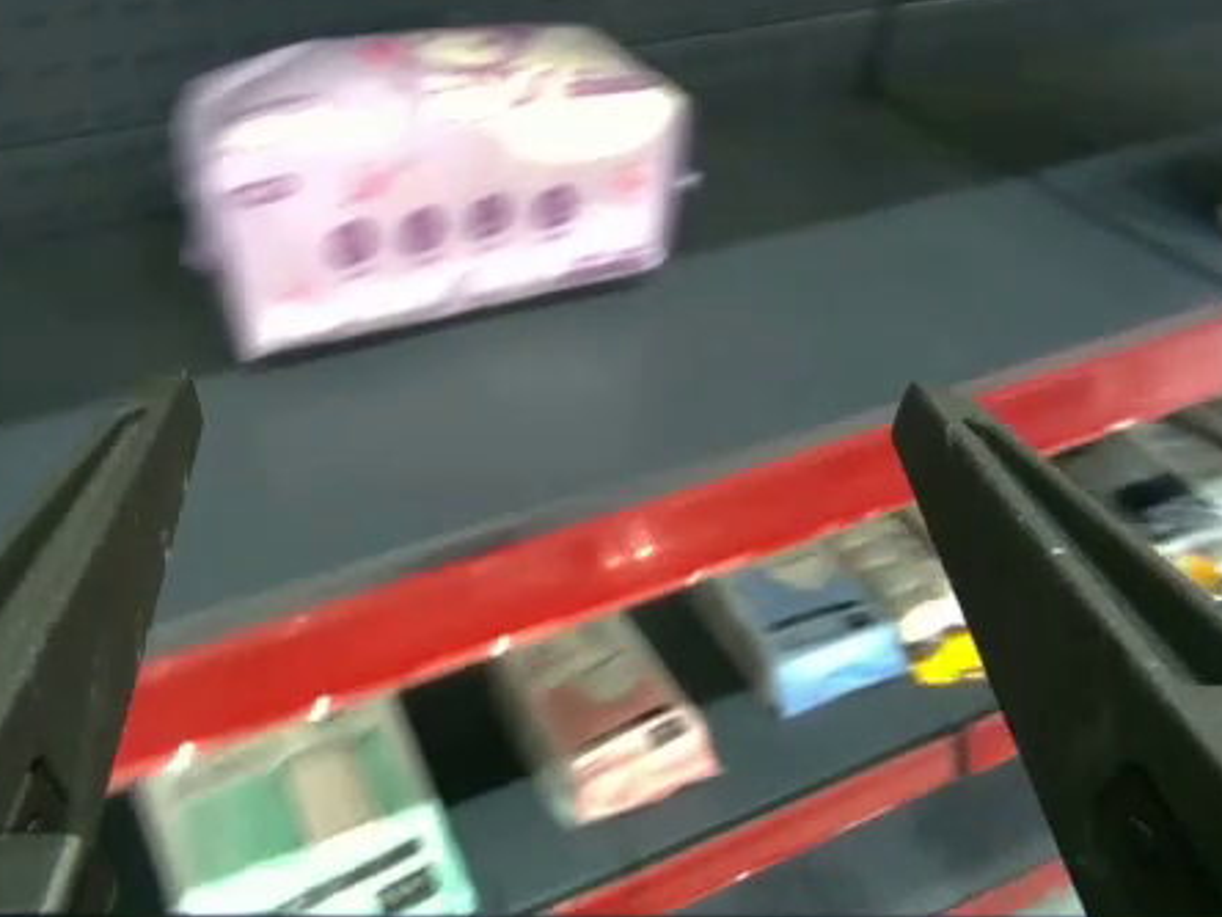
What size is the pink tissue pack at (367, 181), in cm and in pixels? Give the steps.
True size ≈ 22.0 cm
Edge pixels: (191, 220), (688, 112)
Apparent size = √((688 - 191)² + (220 - 112)²) = 509 px
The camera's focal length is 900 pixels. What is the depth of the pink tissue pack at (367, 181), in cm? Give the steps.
Distance from the camera = focal length × true size / apparent size = 900 × 22.0 / 509 = 38.9 cm
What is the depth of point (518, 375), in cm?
41.0
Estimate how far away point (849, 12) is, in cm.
62.0
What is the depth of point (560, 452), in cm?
37.1
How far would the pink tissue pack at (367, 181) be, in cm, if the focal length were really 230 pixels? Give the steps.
Distance from the camera = focal length × true size / apparent size = 230 × 22.0 / 509 = 9.9 cm
